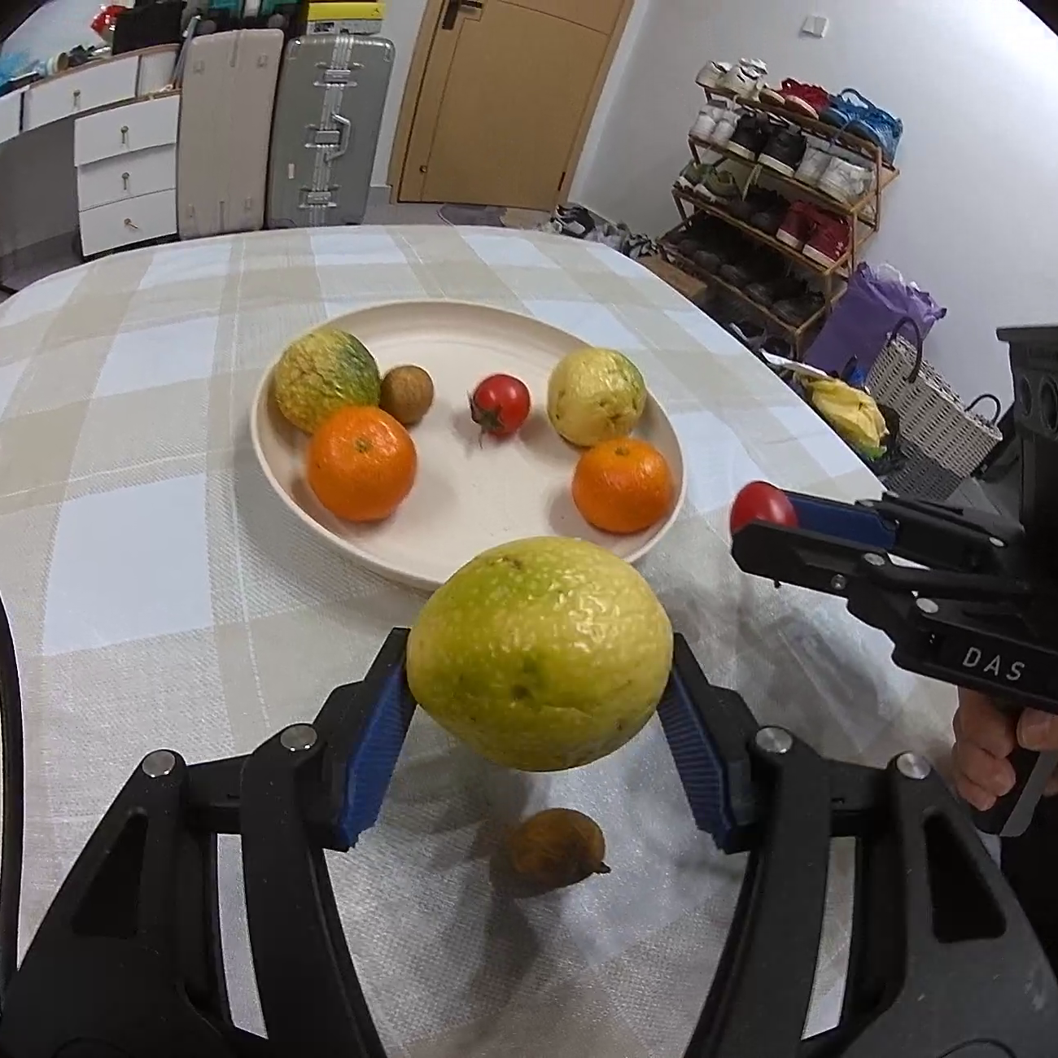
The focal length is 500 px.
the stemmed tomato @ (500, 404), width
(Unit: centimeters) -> 3.4
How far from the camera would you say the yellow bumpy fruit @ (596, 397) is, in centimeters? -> 27.1
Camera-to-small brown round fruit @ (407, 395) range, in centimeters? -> 25.9
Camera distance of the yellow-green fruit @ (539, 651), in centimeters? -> 8.9
